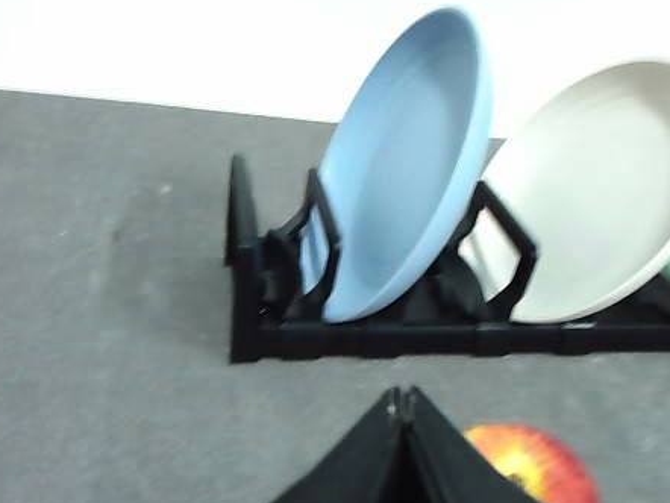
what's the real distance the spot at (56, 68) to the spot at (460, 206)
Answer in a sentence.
Measured point to point, the spot at (56, 68) and the spot at (460, 206) are 51.7 cm apart.
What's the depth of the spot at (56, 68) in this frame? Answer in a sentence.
From the look of it, the spot at (56, 68) is 71.0 cm from the camera.
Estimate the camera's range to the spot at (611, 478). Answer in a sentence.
Along the camera's viewing axis, the spot at (611, 478) is 35.8 cm out.
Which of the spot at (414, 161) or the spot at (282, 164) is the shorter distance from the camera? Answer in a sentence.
Out of the spot at (414, 161) and the spot at (282, 164), closest to the camera is the spot at (414, 161).
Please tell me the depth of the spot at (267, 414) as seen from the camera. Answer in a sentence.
The photo places the spot at (267, 414) at a depth of 37.1 cm.
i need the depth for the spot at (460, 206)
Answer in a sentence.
The camera sees the spot at (460, 206) at a depth of 34.6 cm.
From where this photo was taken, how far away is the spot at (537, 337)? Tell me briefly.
The depth of the spot at (537, 337) is 44.4 cm.
